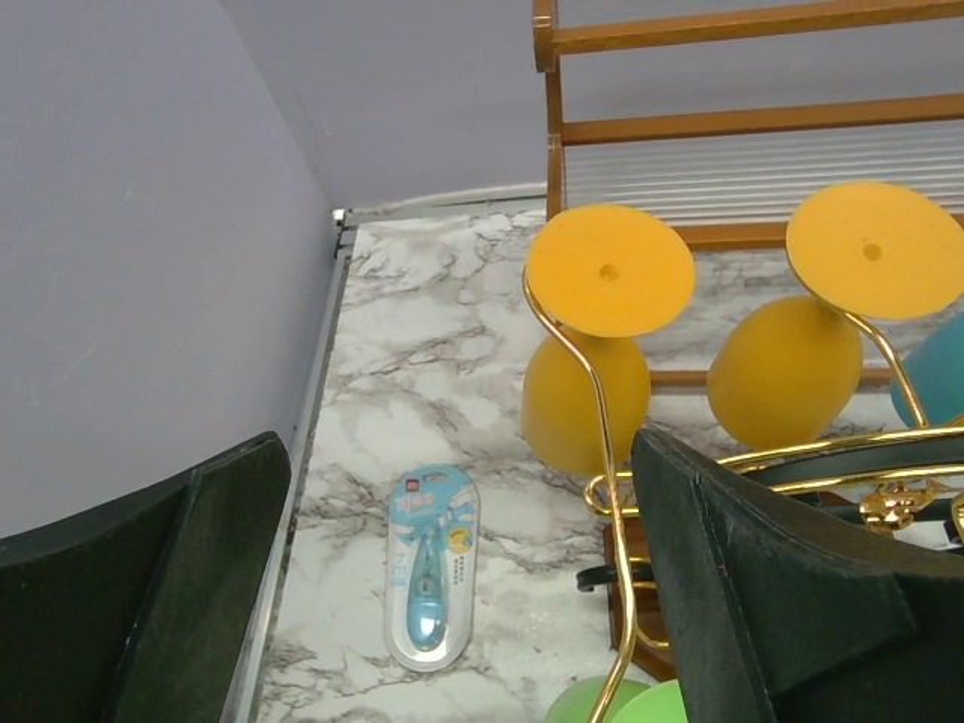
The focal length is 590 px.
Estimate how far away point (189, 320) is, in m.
0.460
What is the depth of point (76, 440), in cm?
35.0
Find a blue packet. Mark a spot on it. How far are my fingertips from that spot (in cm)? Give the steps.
Where the fingertips would meet: pixel (458, 443), depth: about 14.9 cm
Blue packet: pixel (427, 564), depth: about 48.8 cm
Ahead = object depth - fingertip depth = 48.8 - 14.9 = 33.9 cm
Right of the fingertips: about -4.3 cm
Down from the fingertips: about 14.3 cm
Distance = sqrt(ahead^2 + right^2 + down^2) = sqrt(33.9^2 + (-4.3)^2 + 14.3^2) = 37.0 cm
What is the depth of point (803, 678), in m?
0.072
